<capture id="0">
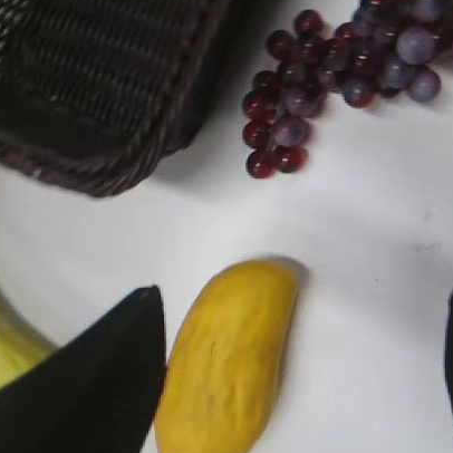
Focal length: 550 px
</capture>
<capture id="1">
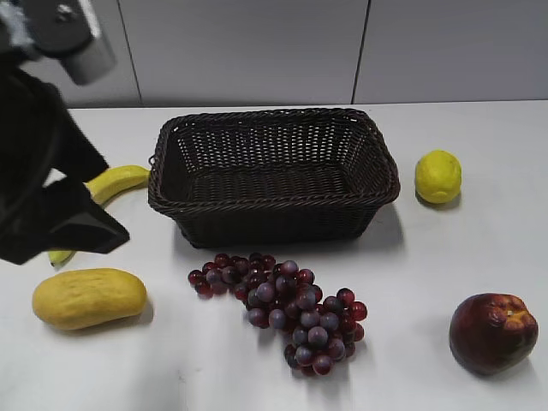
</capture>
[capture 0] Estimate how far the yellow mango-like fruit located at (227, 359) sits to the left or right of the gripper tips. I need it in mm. 39 left
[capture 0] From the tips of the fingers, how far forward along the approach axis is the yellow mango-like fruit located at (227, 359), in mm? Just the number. 138
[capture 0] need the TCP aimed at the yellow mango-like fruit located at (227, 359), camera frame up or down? down
